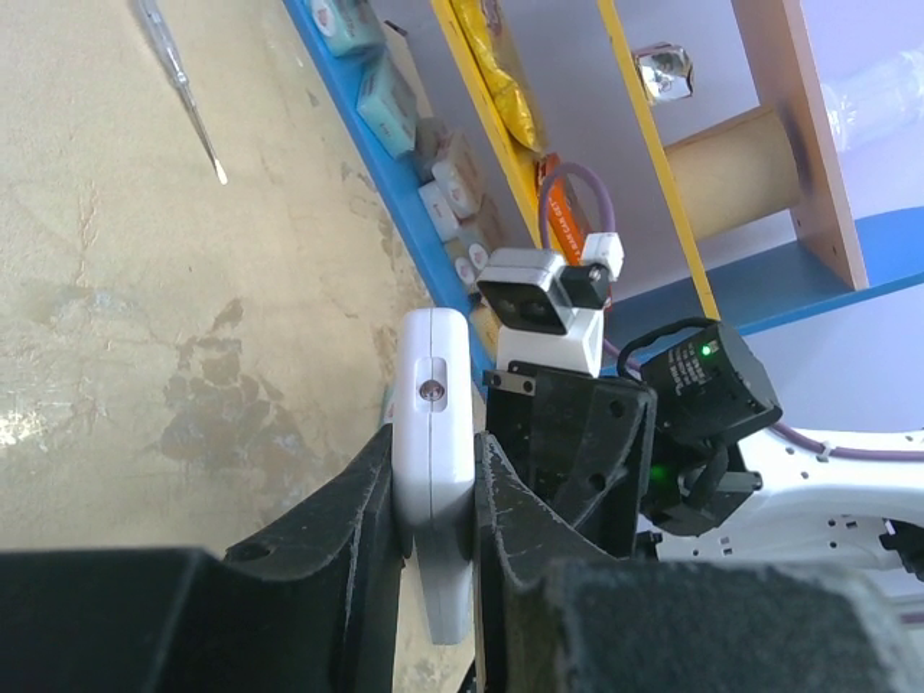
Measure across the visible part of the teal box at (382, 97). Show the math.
Actual size ≈ 8.6 cm
Endpoints: (365, 73), (413, 142)
Size in pixels = √((413 - 365)² + (142 - 73)²) = 84 px
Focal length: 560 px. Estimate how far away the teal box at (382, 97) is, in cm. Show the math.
Distance = focal length × actual size / size in pixels = 560 × 8.6 / 84 = 57.3 cm
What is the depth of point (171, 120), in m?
0.357
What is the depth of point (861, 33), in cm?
70.7
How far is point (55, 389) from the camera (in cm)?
24.5
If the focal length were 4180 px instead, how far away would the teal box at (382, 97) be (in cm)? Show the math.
Distance = focal length × actual size / size in pixels = 4180 × 8.6 / 84 = 428.0 cm
